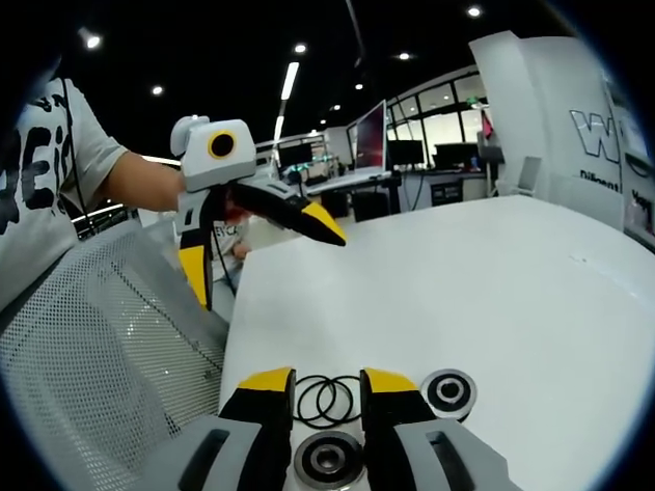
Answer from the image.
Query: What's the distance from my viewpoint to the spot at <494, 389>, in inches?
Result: 4.0 inches.
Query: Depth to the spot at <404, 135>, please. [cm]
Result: 381.8 centimeters.
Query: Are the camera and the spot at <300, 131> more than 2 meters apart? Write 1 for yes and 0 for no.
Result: 1
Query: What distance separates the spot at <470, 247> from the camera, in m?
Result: 0.330 meters.
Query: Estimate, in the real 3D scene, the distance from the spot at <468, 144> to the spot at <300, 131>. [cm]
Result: 358.6 centimeters.
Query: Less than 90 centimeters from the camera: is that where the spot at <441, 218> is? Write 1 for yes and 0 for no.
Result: 1
